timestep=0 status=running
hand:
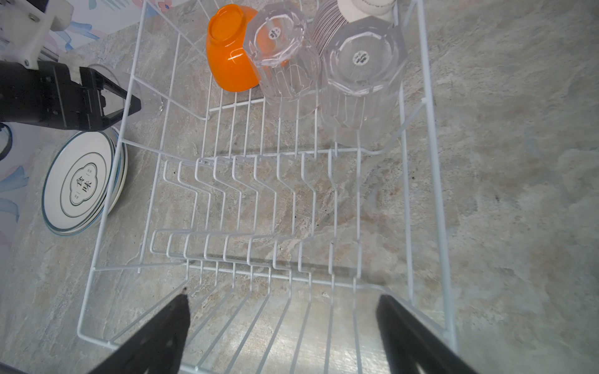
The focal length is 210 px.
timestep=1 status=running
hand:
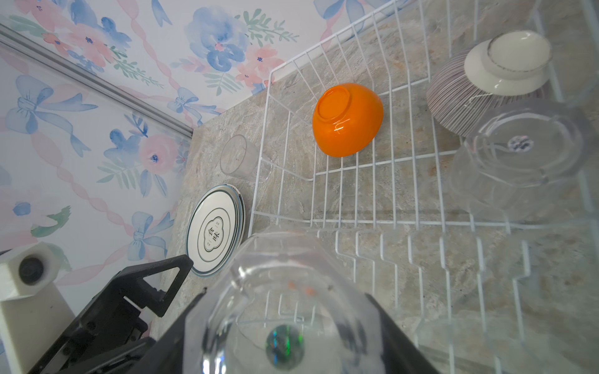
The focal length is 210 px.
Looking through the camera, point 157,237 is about 71.7 centimetres away.
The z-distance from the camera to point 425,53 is 32.8 centimetres.
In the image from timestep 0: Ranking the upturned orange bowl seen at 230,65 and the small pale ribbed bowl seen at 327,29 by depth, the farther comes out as the upturned orange bowl.
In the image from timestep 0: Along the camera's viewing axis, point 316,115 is 28.9 centimetres out.
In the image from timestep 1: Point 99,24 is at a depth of 47.8 centimetres.
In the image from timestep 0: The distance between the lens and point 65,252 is 42.6 centimetres.
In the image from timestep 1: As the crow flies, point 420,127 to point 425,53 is 11.7 centimetres.
